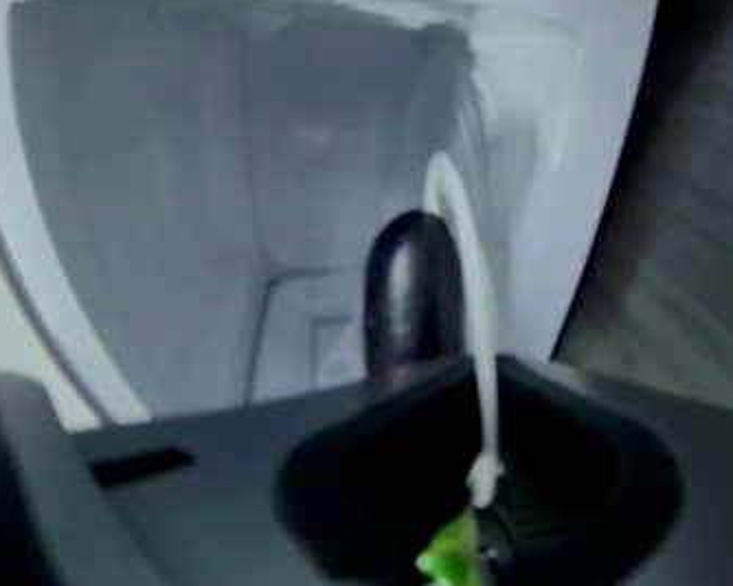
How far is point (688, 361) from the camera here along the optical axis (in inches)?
3.26

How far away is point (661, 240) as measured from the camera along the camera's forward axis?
0.09 meters

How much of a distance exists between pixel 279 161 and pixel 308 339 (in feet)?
0.58

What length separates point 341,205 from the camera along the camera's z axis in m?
0.36

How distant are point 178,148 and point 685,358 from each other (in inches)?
12.61

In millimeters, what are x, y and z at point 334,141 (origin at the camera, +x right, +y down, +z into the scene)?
(-38, -145, 313)

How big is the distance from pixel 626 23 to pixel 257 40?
29.0cm

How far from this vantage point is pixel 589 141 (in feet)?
0.28

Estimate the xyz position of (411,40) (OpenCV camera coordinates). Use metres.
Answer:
(0.026, -0.221, 0.240)

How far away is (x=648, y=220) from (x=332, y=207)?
0.31 metres

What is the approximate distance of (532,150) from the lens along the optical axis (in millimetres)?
99

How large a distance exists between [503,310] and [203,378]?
0.788 feet

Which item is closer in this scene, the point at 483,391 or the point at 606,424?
the point at 606,424

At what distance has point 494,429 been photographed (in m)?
0.11

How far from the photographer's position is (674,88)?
6.3 cm

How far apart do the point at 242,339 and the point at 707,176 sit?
0.34 meters

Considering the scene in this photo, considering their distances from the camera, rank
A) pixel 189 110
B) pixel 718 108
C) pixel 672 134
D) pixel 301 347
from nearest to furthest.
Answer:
pixel 718 108 → pixel 672 134 → pixel 189 110 → pixel 301 347

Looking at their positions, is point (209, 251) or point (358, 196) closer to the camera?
point (209, 251)

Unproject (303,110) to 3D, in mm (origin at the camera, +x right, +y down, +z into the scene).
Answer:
(-68, -164, 290)

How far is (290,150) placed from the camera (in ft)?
1.03

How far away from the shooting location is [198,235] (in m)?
0.28

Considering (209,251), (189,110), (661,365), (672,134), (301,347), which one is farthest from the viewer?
(301,347)

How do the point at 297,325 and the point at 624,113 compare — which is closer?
the point at 624,113
